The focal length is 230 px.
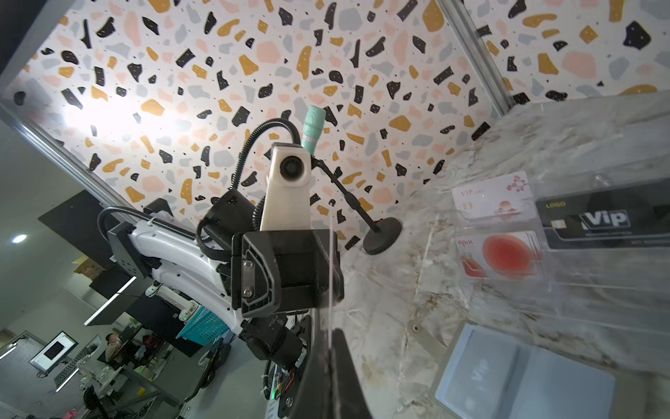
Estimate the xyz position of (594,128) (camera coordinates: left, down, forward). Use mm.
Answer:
(-440, -123, 390)

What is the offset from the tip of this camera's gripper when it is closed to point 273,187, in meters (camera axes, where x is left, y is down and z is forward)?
(0.051, -0.068, 0.113)

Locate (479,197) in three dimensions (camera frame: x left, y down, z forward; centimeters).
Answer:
(-20.5, -1.4, 32.1)

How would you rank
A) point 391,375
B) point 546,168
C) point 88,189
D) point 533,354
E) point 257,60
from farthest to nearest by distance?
point 88,189
point 257,60
point 546,168
point 391,375
point 533,354

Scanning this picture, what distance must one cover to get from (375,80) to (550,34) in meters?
0.360

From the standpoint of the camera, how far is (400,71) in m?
0.643

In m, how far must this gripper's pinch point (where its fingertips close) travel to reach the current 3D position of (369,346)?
0.358

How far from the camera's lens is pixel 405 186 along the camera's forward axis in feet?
2.414

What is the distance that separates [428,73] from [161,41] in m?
0.714

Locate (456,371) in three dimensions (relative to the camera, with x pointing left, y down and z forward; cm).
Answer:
(-15.0, 18.0, 27.7)

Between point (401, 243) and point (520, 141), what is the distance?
0.323 metres

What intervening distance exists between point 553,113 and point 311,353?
661mm

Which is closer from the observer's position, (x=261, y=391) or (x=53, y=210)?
(x=261, y=391)

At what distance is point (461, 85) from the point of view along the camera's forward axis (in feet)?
2.133

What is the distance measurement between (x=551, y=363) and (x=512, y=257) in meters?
0.101

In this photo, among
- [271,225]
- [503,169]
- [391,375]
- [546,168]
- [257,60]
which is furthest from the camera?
[257,60]

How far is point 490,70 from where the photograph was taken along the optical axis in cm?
61.6

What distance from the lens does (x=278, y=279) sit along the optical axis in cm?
14.4

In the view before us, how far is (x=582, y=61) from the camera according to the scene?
43.9 centimetres

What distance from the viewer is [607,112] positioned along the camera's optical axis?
1.299ft

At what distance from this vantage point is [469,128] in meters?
0.683

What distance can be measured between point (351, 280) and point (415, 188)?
34.5cm

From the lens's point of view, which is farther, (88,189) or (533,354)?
(88,189)

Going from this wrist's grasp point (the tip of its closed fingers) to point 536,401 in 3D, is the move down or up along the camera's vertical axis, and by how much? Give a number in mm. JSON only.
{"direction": "down", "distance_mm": 119}

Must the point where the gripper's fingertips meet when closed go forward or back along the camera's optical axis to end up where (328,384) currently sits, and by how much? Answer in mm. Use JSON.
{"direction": "back", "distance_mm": 27}

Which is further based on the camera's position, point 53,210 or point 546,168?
point 53,210

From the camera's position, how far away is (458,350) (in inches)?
11.63
